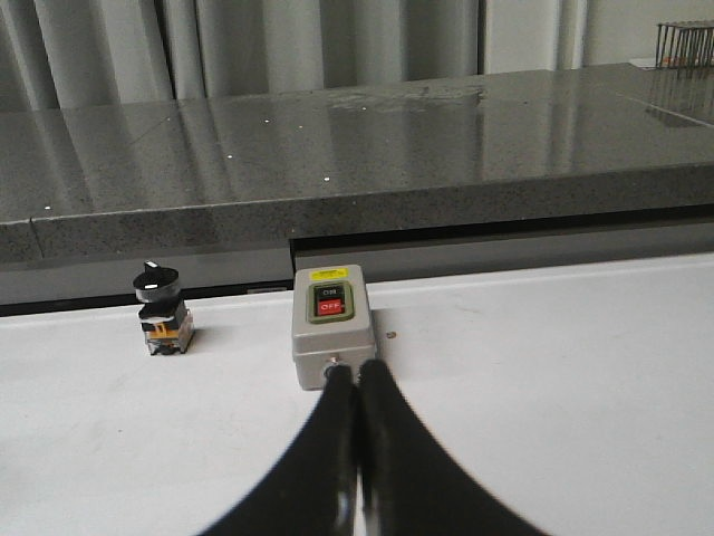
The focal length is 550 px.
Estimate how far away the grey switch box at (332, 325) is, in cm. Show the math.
Real span ≈ 5.6 cm
Opposite edges: (292, 332), (370, 320)
Apparent span = √((370 − 292)² + (332 − 320)²) = 79 px
Distance = focal length × real span / apparent span = 550 × 5.6 / 79 = 39.0 cm
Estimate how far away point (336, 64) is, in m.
1.101
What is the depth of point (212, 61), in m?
1.044
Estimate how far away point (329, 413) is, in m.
0.089
